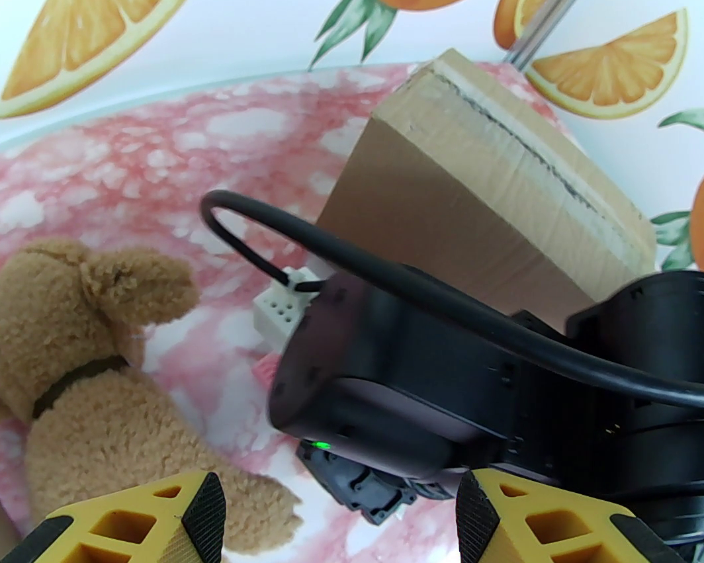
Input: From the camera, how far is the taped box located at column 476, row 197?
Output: 9.6 in
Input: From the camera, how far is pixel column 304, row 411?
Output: 4.7 in
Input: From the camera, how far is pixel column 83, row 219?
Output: 12.7 in
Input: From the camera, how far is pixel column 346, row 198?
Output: 12.3 in
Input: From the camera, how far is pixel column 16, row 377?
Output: 6.9 in
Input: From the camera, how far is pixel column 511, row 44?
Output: 26.9 in
